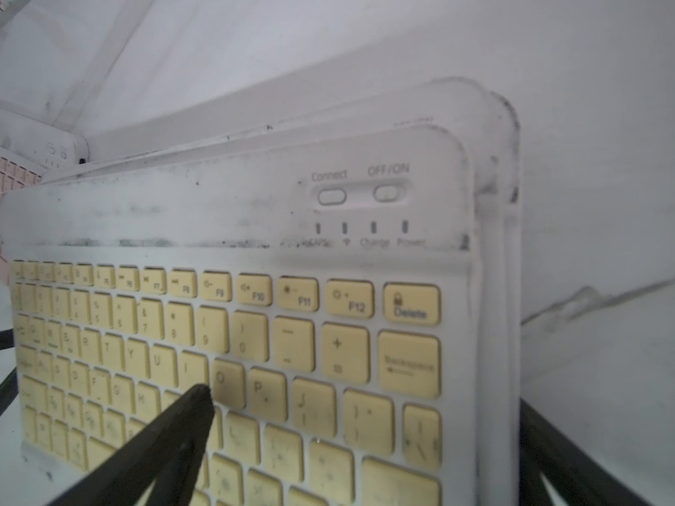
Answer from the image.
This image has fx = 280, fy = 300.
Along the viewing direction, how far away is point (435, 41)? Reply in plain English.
It's 9.8 centimetres away.
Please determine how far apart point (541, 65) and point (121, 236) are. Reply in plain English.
My estimate is 16.0 centimetres.
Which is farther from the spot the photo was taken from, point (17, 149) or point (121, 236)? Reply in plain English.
Farther: point (17, 149)
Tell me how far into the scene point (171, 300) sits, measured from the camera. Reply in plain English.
Estimated at 10.5 centimetres.
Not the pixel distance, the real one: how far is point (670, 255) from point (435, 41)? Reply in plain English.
Around 9.6 centimetres.
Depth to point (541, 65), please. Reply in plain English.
That's 8.6 centimetres.
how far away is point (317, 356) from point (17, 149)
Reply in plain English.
Roughly 30.7 centimetres in a straight line.
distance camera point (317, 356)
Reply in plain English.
That's 8.0 centimetres.
